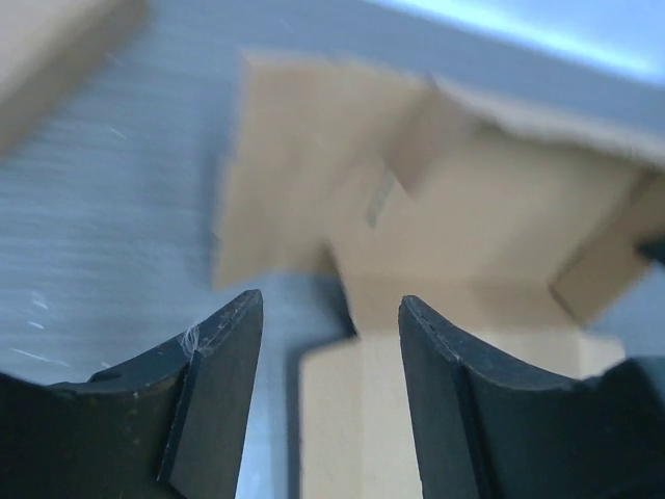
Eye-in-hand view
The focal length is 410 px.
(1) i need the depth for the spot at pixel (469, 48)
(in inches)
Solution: I'd estimate 20.2 in.
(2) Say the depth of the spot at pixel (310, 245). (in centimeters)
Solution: About 33.1 cm.
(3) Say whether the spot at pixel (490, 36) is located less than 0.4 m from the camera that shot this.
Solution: No.
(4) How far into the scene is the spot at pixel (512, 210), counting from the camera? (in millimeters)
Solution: Around 355 mm.
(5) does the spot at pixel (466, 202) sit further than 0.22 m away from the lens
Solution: Yes.
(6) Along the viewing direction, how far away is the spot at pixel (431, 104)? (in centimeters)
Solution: About 25.1 cm from the camera.
